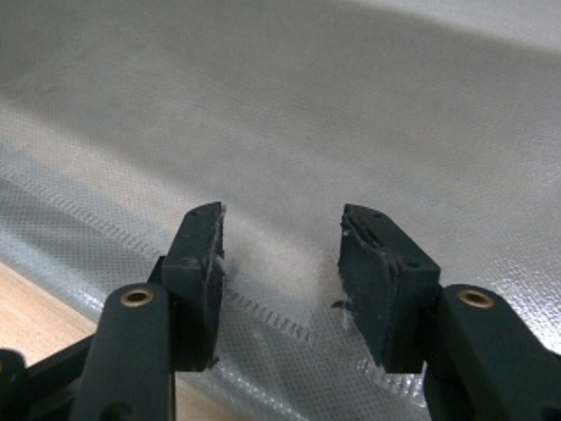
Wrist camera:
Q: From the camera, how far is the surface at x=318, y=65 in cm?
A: 16.7cm
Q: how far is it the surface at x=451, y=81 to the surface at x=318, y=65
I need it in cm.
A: 5.6cm
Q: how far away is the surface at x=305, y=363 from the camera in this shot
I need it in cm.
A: 8.7cm
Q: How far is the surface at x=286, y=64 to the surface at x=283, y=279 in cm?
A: 10.6cm
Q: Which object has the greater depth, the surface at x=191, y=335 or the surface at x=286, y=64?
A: The surface at x=286, y=64
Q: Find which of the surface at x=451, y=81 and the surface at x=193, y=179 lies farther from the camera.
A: The surface at x=451, y=81
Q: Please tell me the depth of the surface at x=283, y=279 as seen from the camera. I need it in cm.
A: 9.9cm
